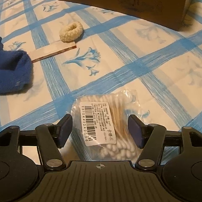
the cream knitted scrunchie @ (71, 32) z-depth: 25.9 cm.
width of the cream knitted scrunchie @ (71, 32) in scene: 4.6 cm.
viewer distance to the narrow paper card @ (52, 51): 25.5 cm.
